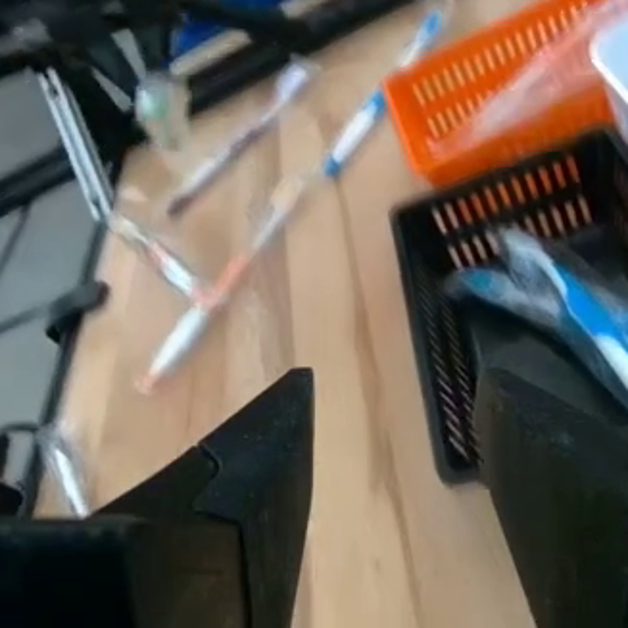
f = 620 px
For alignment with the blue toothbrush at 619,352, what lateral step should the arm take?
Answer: That's 87 millimeters right.
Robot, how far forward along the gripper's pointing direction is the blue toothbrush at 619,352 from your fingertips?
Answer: Approx. 94 millimeters.
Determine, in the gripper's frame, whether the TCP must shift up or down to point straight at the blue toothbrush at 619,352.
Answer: Shift down.
